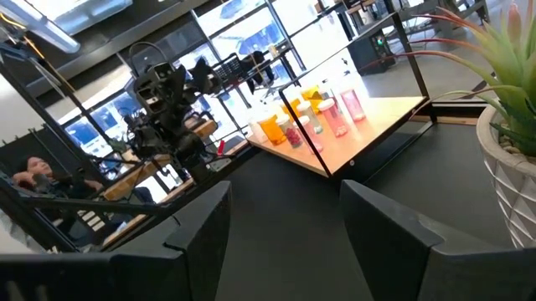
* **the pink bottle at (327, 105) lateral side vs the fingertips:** Right
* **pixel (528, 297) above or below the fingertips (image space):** Below
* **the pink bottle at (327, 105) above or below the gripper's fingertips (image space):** Above
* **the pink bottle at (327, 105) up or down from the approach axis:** Down
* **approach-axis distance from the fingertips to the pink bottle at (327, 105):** 0.408 m
